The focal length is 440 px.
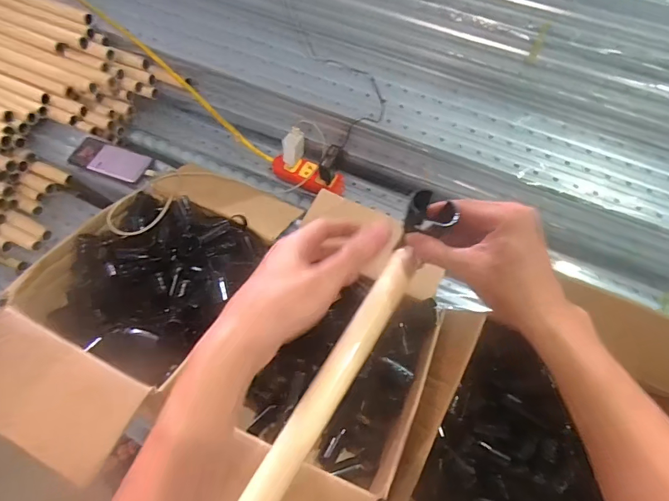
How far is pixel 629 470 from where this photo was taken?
0.954ft

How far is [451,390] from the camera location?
0.626m

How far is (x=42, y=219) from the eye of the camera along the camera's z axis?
94.1 centimetres

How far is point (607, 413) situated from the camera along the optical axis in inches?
11.91

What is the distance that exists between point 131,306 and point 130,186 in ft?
0.945

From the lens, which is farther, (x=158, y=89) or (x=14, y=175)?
(x=158, y=89)

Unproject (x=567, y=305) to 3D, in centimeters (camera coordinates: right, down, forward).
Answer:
(17.9, 4.2, 33.6)

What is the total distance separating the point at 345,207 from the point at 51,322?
532 mm

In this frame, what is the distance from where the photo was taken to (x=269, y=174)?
0.981 m

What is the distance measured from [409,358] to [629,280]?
19.82 inches

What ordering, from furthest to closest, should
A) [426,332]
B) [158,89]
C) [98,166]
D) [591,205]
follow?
[158,89] > [98,166] > [591,205] > [426,332]

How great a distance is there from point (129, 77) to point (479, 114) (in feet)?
2.469

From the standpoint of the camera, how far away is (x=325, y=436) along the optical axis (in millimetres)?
690

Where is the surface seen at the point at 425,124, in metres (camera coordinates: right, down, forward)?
(0.174, -0.240, 0.837)

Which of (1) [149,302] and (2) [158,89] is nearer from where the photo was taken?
(1) [149,302]

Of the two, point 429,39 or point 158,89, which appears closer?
point 429,39

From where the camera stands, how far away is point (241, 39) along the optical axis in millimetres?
906

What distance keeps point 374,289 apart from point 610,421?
0.200 m

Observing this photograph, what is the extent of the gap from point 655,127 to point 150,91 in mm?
1019

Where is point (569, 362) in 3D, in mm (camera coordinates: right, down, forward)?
(170, 81, 317)

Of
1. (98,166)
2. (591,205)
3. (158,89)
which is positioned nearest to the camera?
(591,205)

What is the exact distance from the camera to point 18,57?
92.7 centimetres

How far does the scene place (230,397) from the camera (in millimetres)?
264
